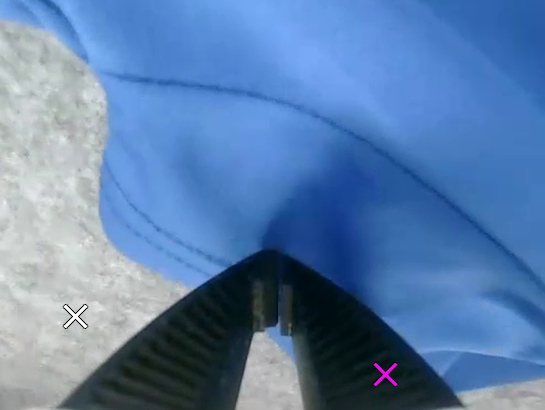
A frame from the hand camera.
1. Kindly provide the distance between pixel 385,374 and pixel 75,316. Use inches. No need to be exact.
~5 inches
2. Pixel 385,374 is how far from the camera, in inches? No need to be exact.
~4 inches
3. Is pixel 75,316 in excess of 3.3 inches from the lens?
Yes
